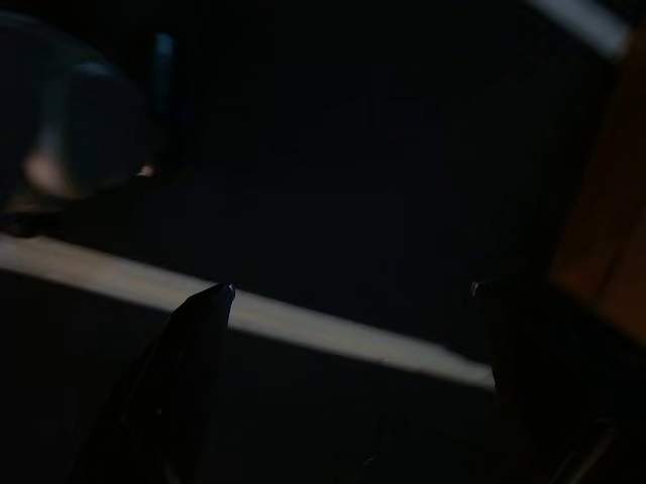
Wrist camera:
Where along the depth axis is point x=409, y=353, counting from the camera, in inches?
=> It's about 27in away.
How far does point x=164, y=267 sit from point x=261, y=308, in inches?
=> Roughly 6in.
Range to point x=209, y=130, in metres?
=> That's 0.54m.
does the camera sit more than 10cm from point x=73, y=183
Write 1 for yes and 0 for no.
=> 1
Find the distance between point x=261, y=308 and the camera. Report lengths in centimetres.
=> It's 60cm away.
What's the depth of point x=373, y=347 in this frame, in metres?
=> The depth is 0.67m.
